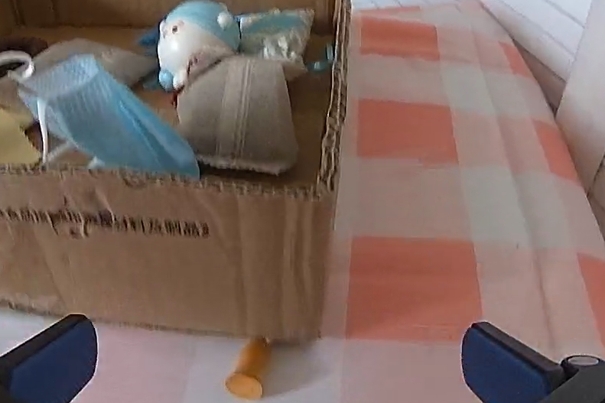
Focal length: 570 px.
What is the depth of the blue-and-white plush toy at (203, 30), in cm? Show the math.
Physical size ≈ 4.7 cm
Edge pixels: (159, 60), (230, 13)
Size in pixels = √((230 − 159)² + (60 − 13)²) = 85 px
Depth = focal length × physical size / size in pixels = 570 × 4.7 / 85 = 31.5 cm
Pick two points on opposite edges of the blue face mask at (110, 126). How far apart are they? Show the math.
Physical size ≈ 2.6 cm
Edge pixels: (86, 153), (137, 97)
Size in pixels = √((137 − 86)² + (153 − 97)²) = 76 px
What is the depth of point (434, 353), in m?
0.205
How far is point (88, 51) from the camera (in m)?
0.315
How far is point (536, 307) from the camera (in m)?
0.220
